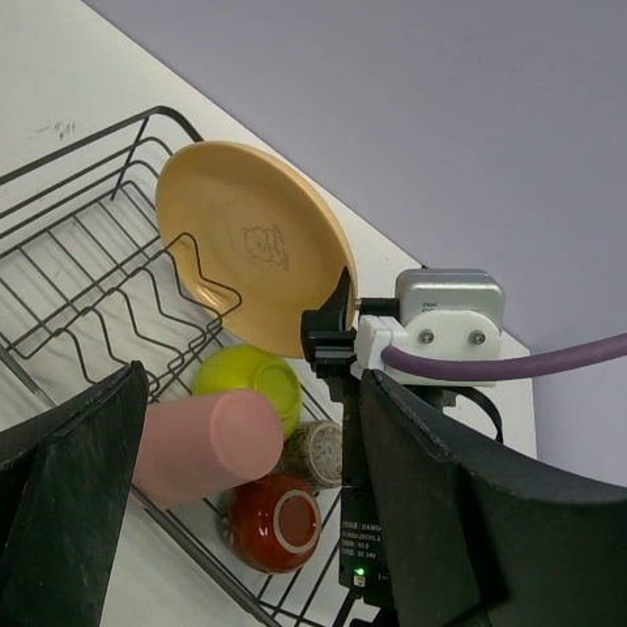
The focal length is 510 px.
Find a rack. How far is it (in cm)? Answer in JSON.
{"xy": [58, 271], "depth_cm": 45.5}
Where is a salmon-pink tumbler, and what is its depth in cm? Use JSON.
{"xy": [205, 444], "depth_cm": 32.5}
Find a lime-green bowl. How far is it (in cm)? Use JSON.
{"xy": [238, 366], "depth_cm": 45.4}
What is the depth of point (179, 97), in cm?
61.4
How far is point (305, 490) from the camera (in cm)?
44.2
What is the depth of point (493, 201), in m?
0.688
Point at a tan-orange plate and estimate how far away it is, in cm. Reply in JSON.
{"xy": [269, 238], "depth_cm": 40.5}
